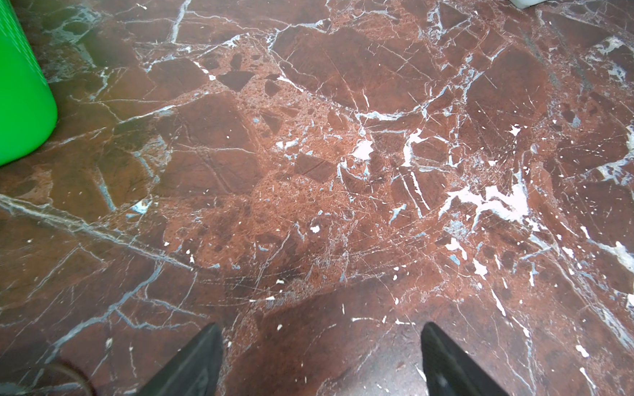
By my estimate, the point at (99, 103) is 0.202 m from the camera.
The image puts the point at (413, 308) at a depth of 0.166 m.
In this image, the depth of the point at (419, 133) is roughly 0.221 m.
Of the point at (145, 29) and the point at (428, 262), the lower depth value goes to the point at (428, 262).
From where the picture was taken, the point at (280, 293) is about 0.162 m away.
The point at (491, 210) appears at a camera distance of 0.200 m.
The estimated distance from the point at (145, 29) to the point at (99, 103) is 0.086 m.
